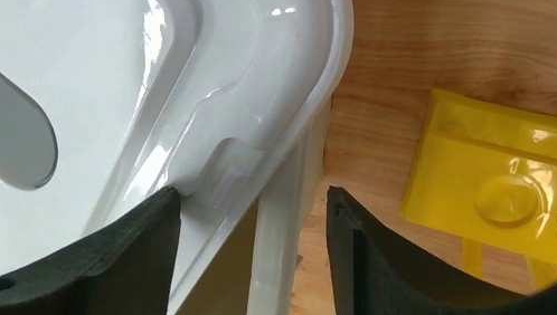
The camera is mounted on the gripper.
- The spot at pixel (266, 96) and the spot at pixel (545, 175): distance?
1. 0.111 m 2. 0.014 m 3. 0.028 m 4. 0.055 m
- 1
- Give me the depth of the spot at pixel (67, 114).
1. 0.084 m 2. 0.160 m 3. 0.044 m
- 2
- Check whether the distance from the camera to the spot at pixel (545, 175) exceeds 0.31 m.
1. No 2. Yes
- 1
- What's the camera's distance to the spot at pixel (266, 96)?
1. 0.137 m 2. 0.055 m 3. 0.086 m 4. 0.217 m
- 1
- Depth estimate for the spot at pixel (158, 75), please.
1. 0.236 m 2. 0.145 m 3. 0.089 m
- 2
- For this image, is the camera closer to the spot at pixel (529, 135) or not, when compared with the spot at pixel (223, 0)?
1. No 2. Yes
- 1
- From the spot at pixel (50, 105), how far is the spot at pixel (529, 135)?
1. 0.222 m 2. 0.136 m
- 1
